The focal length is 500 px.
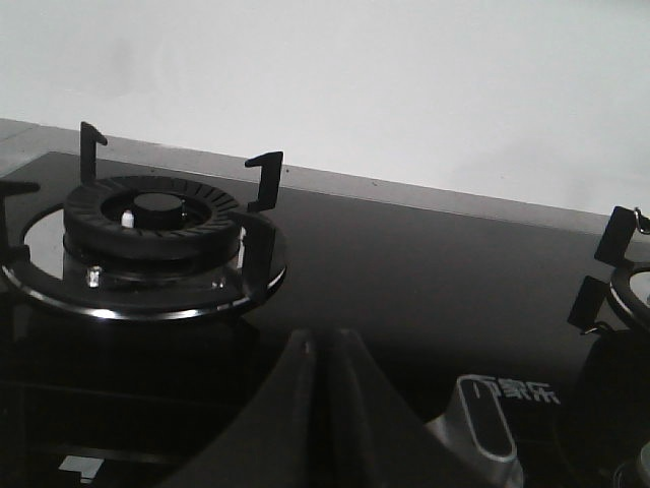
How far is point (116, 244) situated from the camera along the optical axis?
28.7 cm

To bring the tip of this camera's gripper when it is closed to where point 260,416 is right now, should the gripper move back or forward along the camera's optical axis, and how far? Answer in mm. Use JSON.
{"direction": "back", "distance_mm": 40}

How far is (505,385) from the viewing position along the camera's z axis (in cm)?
27.0

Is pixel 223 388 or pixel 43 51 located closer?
pixel 223 388

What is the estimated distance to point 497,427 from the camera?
185mm

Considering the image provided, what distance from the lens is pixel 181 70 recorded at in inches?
21.56

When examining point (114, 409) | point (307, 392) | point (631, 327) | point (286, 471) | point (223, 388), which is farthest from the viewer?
point (631, 327)

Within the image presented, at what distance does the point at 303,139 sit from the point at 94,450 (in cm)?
43.0

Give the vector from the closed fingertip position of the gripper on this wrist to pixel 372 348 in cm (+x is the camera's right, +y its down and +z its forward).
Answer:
(2.7, 3.7, 16.5)

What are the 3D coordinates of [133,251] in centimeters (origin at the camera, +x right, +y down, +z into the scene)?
(-10.9, 1.6, 28.7)

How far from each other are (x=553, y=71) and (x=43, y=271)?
52.8 cm

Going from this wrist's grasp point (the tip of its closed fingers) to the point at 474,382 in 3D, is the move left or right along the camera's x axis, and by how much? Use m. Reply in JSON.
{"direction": "right", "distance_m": 0.061}

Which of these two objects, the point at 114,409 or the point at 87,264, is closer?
the point at 114,409

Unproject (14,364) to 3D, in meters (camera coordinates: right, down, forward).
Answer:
(-0.139, 0.063, 0.227)

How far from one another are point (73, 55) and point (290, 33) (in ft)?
0.77

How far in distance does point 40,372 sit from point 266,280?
115 mm

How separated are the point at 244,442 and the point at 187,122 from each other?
0.54 m

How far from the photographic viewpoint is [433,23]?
531 millimetres

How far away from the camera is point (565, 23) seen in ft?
1.76

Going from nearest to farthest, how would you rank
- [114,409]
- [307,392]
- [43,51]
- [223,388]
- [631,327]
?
1. [307,392]
2. [114,409]
3. [223,388]
4. [631,327]
5. [43,51]

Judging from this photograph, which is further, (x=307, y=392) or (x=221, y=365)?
(x=221, y=365)

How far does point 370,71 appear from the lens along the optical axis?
0.55 metres

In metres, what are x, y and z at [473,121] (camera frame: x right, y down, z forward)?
(0.169, -0.117, 0.574)

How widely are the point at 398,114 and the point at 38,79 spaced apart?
398 mm

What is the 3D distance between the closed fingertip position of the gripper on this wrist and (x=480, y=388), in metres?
0.11

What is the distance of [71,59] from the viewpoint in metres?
0.54

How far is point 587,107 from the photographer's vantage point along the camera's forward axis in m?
0.57
